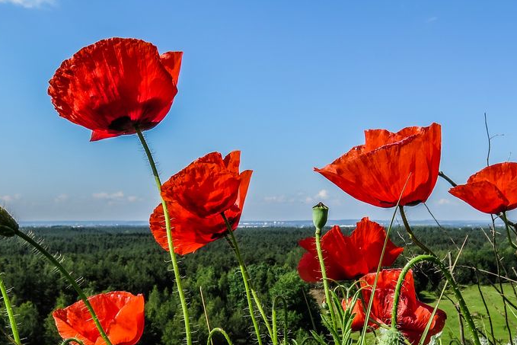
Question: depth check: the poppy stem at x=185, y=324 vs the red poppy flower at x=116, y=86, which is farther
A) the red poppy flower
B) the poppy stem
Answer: A) the red poppy flower

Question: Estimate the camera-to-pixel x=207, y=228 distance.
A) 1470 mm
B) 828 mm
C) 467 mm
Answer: C) 467 mm

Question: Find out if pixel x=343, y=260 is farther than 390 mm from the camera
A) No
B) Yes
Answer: B) Yes

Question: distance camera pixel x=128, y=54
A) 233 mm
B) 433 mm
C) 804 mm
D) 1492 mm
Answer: B) 433 mm

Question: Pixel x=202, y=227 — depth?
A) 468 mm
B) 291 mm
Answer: A) 468 mm

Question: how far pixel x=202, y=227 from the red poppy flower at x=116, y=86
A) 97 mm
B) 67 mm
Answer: A) 97 mm

